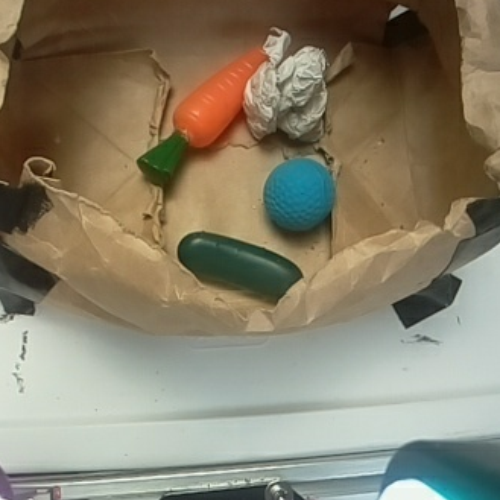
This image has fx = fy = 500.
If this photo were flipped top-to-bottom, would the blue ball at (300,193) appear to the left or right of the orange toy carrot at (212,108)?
Right
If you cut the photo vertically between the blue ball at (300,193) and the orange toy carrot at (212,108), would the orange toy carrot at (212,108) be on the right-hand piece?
No
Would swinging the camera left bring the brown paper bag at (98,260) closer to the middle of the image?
Yes
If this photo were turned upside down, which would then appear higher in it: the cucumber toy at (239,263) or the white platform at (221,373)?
The white platform
